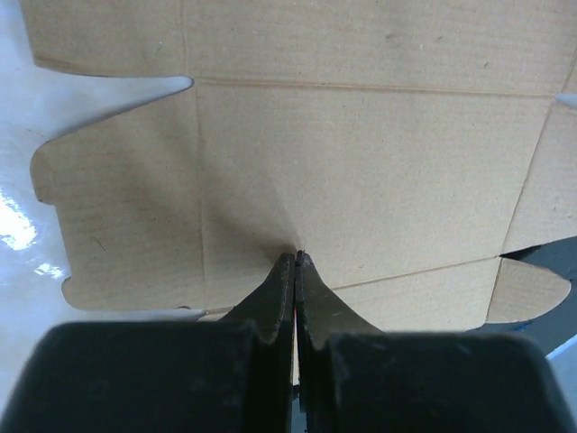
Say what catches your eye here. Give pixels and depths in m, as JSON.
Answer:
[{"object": "sheet", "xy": [361, 162], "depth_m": 0.145}]

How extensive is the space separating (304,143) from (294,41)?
3.5cm

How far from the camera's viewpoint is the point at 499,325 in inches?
9.17

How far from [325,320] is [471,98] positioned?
0.126m

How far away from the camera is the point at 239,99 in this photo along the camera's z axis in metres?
0.116

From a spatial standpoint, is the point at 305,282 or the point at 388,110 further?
the point at 388,110

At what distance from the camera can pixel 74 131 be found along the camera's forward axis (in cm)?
10.3

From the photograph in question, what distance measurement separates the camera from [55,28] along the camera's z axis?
0.092 m

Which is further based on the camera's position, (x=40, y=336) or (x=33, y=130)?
(x=40, y=336)

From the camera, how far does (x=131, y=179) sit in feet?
0.374

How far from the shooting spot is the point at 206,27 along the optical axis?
104 millimetres

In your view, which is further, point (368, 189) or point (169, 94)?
point (368, 189)

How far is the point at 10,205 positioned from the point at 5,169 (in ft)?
0.037

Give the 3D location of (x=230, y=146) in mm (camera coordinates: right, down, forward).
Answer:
(-22, -24, 122)

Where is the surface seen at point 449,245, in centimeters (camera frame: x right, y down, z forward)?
(8.3, 1.5, 18.6)

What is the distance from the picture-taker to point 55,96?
0.099 m

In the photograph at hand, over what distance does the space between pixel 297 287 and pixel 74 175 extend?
0.076 meters

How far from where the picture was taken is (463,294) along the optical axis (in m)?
0.208
